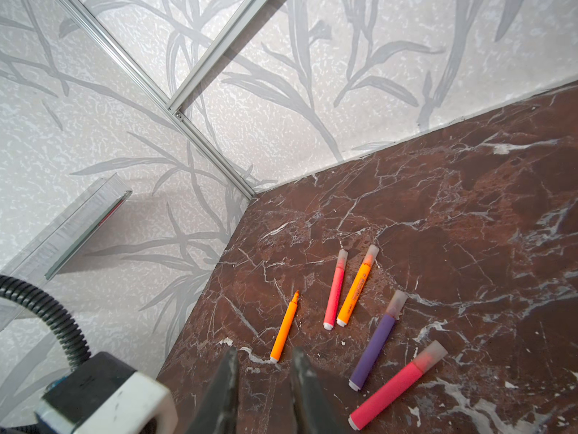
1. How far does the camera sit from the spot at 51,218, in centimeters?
51.8 centimeters
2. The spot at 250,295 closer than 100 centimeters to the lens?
yes
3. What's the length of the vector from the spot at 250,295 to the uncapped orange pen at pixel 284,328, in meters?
0.153 meters
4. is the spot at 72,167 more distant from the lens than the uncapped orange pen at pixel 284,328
yes
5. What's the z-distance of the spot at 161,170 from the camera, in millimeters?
724 millimeters
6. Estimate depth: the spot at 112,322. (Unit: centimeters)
58.2 centimeters
